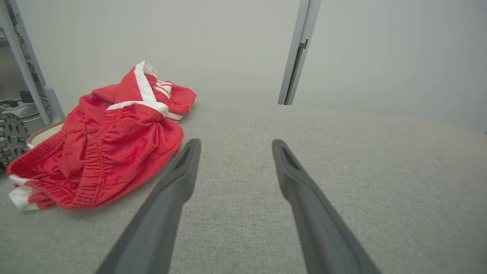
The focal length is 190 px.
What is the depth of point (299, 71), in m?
0.726
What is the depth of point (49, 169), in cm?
19.8
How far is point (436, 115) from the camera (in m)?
0.807
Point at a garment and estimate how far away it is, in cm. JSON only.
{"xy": [115, 143], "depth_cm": 19.2}
